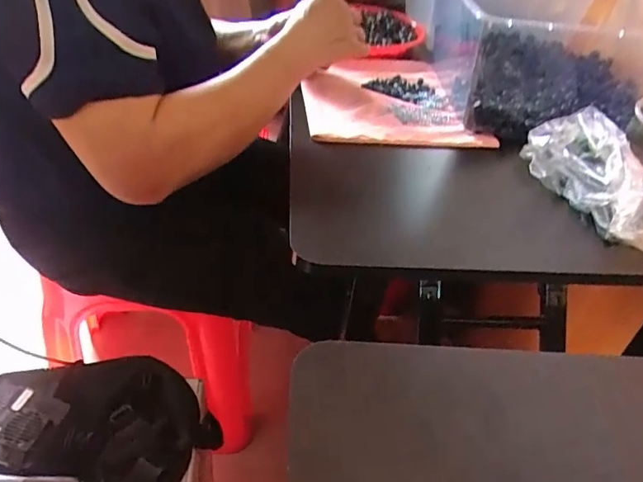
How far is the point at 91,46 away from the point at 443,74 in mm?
522

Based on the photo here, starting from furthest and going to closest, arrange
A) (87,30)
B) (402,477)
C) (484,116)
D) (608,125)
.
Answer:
(484,116) → (608,125) → (87,30) → (402,477)

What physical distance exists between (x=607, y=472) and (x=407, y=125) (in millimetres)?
467

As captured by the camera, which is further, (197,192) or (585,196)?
(197,192)

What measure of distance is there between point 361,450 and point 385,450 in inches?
0.62

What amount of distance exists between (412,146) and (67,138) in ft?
1.300

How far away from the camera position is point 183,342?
1.272m

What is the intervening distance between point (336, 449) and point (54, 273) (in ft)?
1.912

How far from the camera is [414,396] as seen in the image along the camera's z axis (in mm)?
344

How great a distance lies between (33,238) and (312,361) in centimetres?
52.0

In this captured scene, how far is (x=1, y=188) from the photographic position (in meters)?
0.650

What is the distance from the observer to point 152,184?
52.3 cm

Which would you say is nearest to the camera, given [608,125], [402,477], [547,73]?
[402,477]

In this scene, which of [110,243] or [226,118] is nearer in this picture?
[226,118]

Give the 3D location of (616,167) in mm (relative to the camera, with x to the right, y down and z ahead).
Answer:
(295, -73, 511)

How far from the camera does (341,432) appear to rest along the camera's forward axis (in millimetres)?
330

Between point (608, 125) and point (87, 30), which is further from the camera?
point (608, 125)

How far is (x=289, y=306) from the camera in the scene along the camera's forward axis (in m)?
0.763

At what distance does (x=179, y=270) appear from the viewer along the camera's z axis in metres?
0.712

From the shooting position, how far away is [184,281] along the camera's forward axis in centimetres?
72.9

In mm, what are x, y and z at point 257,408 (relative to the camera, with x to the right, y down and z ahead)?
(-141, 366, 1102)

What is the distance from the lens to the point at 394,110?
0.675 m

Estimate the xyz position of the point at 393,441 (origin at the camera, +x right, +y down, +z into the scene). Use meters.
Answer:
(0.046, 0.128, 0.324)
